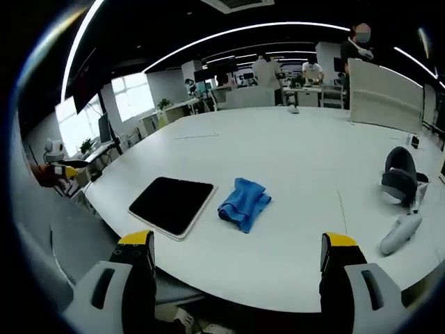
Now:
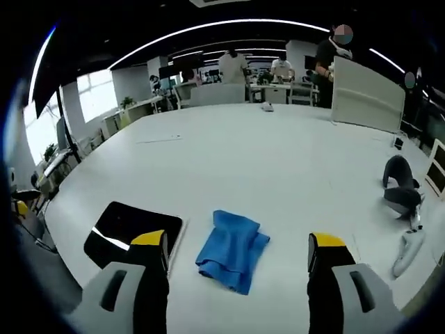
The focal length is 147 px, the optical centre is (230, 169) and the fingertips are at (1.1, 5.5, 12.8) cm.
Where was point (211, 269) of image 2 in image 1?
[227, 208]
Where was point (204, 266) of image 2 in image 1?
[222, 208]
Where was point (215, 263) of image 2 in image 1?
[230, 205]
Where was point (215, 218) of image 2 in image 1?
[236, 183]
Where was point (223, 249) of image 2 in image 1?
[237, 198]
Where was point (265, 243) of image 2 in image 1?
[267, 200]
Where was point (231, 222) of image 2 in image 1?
[245, 185]
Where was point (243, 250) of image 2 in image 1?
[250, 202]
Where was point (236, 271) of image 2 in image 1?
[242, 213]
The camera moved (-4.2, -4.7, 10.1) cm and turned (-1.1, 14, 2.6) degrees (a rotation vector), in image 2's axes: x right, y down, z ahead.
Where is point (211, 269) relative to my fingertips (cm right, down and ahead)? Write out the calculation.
Same point in image 1: (227, 208)
Lens distortion: too large to triangulate
Estimated depth ≈ 13.7 cm
Right of the camera ≈ -2.2 cm
Down from the camera ≈ 11.3 cm
From the fingertips = (right, down, depth) − fingertips = (-2.2, 11.3, 13.7) − (1.1, 5.5, 12.8) = (-3.3, 5.8, 0.9) cm
Would the fingertips close on that exact spot? no
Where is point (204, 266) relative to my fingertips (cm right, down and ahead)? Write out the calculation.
Same point in image 1: (222, 208)
Lens distortion: too large to triangulate
Estimated depth ≈ 14.1 cm
Right of the camera ≈ -3.1 cm
Down from the camera ≈ 11.3 cm
From the fingertips = (right, down, depth) − fingertips = (-3.1, 11.3, 14.1) − (1.1, 5.5, 12.8) = (-4.2, 5.8, 1.3) cm
Would the fingertips close on that exact spot? no
